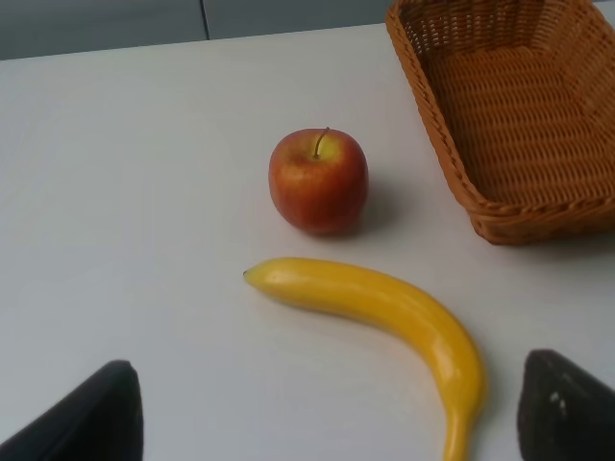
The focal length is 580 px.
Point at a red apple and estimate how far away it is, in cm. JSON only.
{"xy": [319, 182], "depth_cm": 43.0}
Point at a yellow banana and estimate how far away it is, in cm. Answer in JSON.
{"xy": [384, 310], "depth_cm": 40.8}
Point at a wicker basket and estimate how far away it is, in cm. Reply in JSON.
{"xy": [504, 115], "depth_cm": 54.9}
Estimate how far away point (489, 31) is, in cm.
60.7
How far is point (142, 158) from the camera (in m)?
0.541
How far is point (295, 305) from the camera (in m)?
0.440
